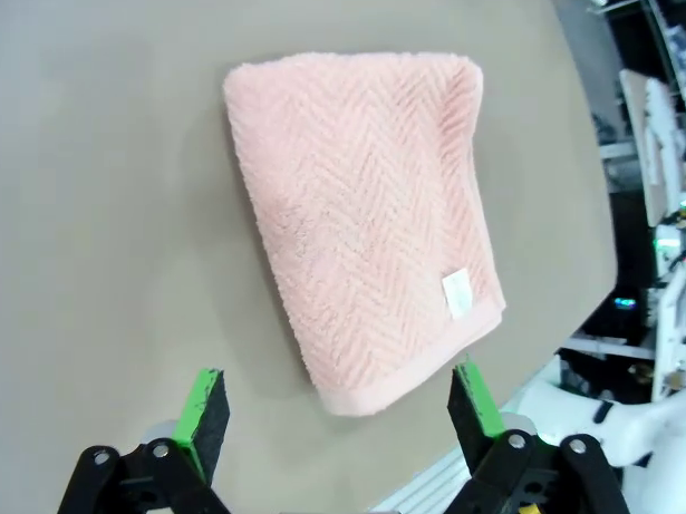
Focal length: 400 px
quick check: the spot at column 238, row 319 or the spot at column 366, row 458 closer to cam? The spot at column 238, row 319.
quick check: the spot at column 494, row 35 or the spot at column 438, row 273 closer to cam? The spot at column 438, row 273.
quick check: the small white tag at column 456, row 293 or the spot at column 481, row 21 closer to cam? The small white tag at column 456, row 293.
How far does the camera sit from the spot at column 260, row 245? Around 0.292 metres.
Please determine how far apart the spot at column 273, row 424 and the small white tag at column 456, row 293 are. Around 0.179 metres.
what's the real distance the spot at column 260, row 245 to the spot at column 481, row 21 Around 0.421 metres.
